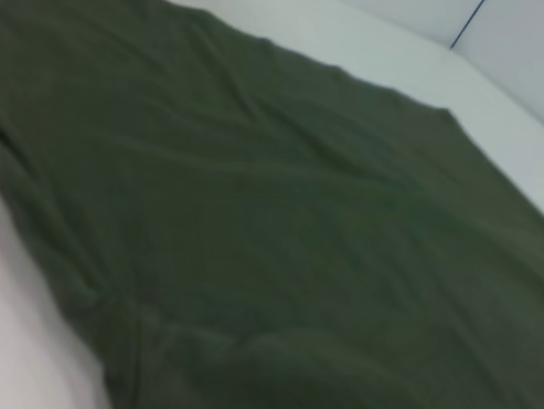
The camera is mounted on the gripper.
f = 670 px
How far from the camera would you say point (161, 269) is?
It's about 0.29 meters away.
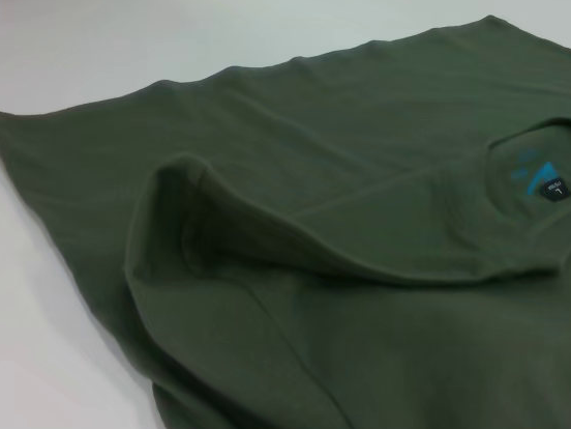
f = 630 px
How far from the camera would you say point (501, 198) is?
It's about 0.38 meters away.
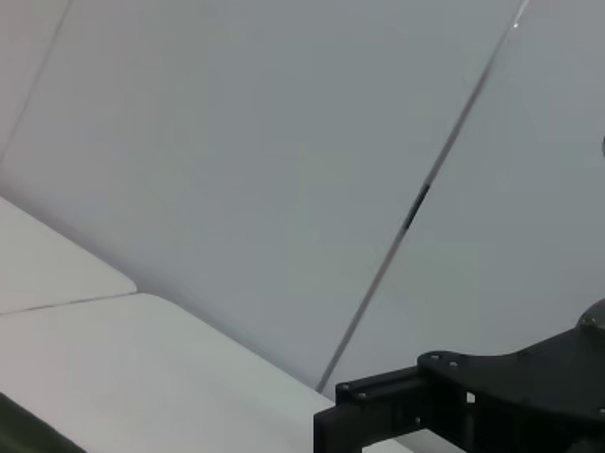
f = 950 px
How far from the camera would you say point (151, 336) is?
It's about 0.77 meters away.
